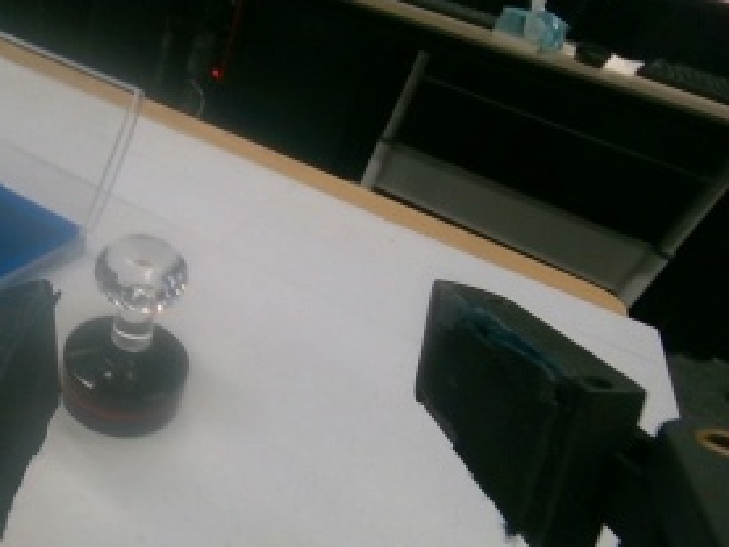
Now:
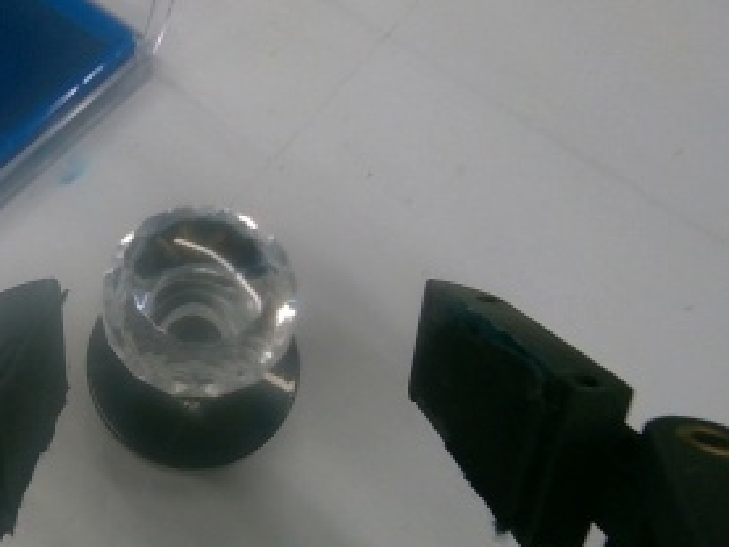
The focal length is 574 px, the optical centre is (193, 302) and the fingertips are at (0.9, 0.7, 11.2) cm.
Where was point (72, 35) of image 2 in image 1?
[39, 226]
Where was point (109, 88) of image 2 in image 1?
[59, 252]
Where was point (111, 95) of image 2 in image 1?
[62, 258]
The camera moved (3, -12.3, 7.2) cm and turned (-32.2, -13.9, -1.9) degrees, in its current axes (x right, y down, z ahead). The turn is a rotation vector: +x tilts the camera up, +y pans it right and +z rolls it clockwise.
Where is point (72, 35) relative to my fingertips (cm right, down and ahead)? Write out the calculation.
Same point in image 1: (39, 226)
Lens distortion: small
Corrected for the turn = (39, 226) rotated by (32.2, 13.9, 1.9) degrees = (173, -169)
Disparity in y = -169 - 35 = -204 px
Pixels from centre = -169 - 302 = -471 px
Depth = (focal length · move down - pixels from centre · move ahead) / disparity = (574 · (-12.3) - (-471) · 7.2) / (-204) = (-7060.2 - (-3391.2)) / (-204) = -3669 / (-204) = 18.0 cm
Right of the camera = (x - centre x) · depth / focal length = (72 - 193) · 18.0 / 574 = -3.8 cm
Down from the camera = (y - centre y) · depth / focal length = (35 - 302) · 18.0 / 574 = -8.4 cm
From the fingertips = (right, down, depth) - fingertips = (-3.8, -8.4, 18.0) - (0.9, 0.7, 11.2) = (-4.7, -9.1, 6.8) cm
Would closing now pinch that exact spot? no
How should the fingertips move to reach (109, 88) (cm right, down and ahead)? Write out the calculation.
Same point in image 1: (59, 252)
Lens distortion: small
Corrected for the turn = (59, 252) rotated by (32.2, 13.9, 1.9) degrees = (198, -130)
Disparity in y = -130 - 88 = -218 px
Pixels from centre = -130 - 302 = -432 px
Depth = (focal length · move down - pixels from centre · move ahead) / disparity = (574 · (-12.3) - (-432) · 7.2) / (-218) = (-7060.2 - (-3110.4)) / (-218) = -3949.8 / (-218) = 18.1 cm
Right of the camera = (x - centre x) · depth / focal length = (109 - 193) · 18.1 / 574 = -2.6 cm
Down from the camera = (y - centre y) · depth / focal length = (88 - 302) · 18.1 / 574 = -6.7 cm
From the fingertips = (right, down, depth) - fingertips = (-2.6, -6.7, 18.1) - (0.9, 0.7, 11.2) = (-3.5, -7.4, 6.9) cm
Would closing now pinch that exact spot? no
